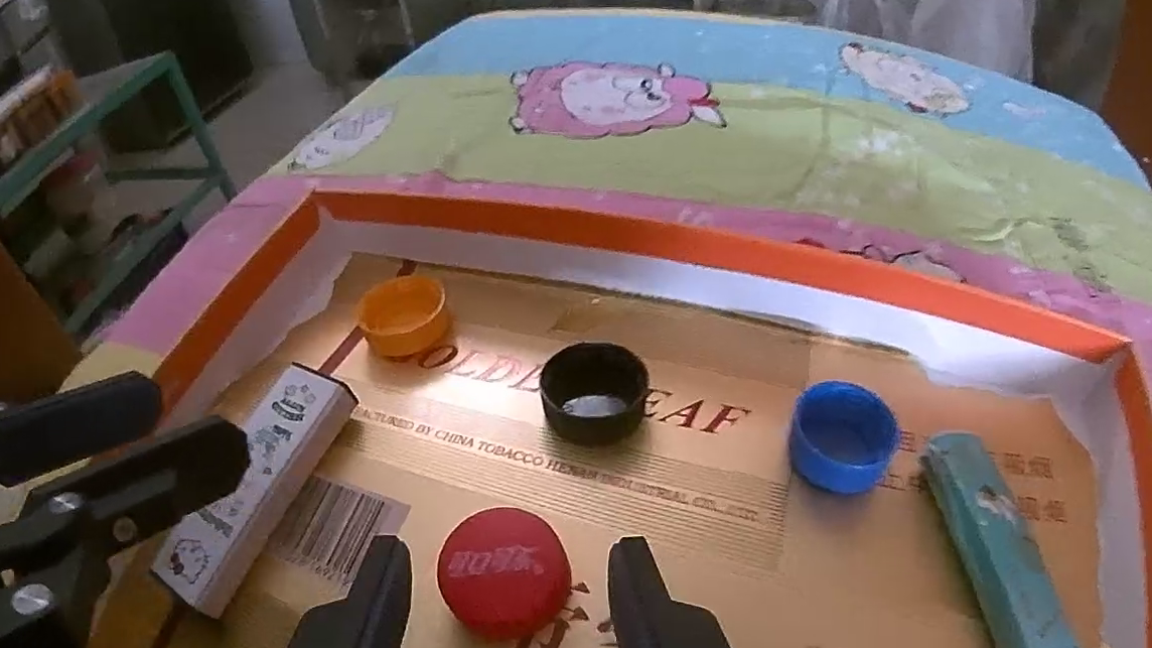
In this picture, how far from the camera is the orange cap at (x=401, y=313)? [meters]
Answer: The orange cap at (x=401, y=313) sits about 0.206 meters away.
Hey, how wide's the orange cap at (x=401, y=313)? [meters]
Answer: About 0.029 meters, judging by the image.
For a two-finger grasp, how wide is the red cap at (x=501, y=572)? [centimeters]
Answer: About 3.0 centimeters across.
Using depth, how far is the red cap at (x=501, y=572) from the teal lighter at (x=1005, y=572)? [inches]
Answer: Approximately 4.8 inches.
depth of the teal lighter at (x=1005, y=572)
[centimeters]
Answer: Maybe 10.8 centimeters.
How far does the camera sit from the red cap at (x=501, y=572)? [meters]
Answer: It's about 0.132 meters away.
